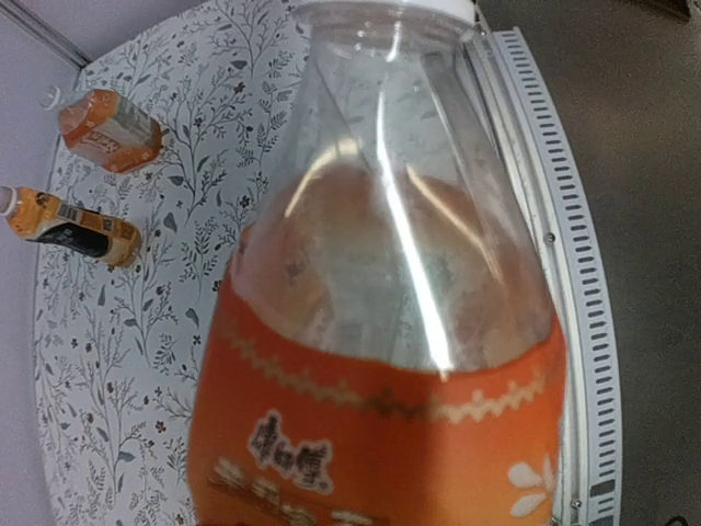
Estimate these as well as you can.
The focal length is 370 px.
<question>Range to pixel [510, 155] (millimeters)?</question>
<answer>Approx. 362 mm</answer>
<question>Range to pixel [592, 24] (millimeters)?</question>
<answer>Approx. 368 mm</answer>
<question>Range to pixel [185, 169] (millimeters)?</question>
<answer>Approx. 464 mm</answer>
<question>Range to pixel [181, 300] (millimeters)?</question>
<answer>Approx. 423 mm</answer>
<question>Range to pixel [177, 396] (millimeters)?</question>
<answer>Approx. 399 mm</answer>
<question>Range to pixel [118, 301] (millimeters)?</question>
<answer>Approx. 450 mm</answer>
